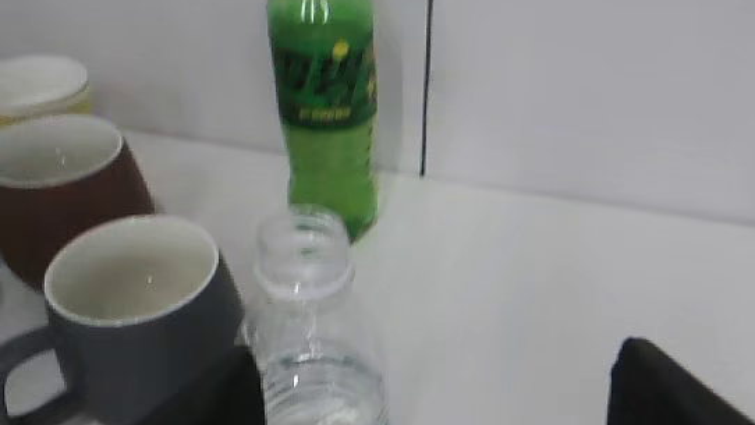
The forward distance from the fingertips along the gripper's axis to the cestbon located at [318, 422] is 0.094 m.
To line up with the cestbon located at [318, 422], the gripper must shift left.
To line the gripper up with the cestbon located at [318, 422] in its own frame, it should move 0.041 m left and 0.078 m down.
